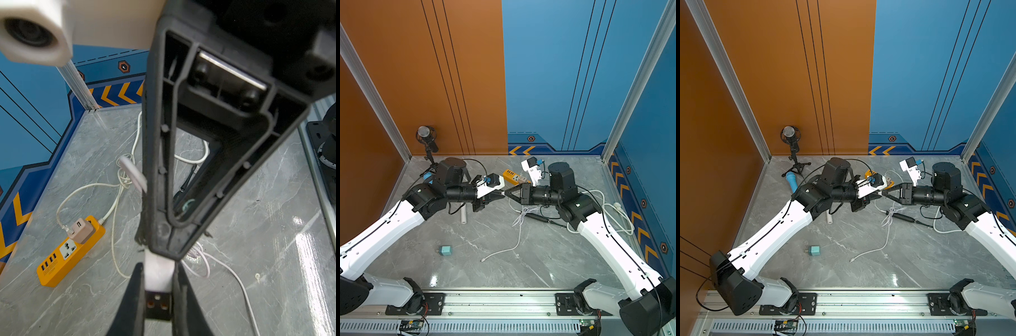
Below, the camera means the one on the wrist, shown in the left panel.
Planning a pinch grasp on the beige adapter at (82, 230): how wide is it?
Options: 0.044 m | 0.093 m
0.044 m
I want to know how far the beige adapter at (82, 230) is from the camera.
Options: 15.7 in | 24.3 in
15.7 in
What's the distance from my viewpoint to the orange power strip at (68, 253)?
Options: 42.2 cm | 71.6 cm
42.2 cm
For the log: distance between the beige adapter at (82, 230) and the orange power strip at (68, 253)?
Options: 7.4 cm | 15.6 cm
7.4 cm
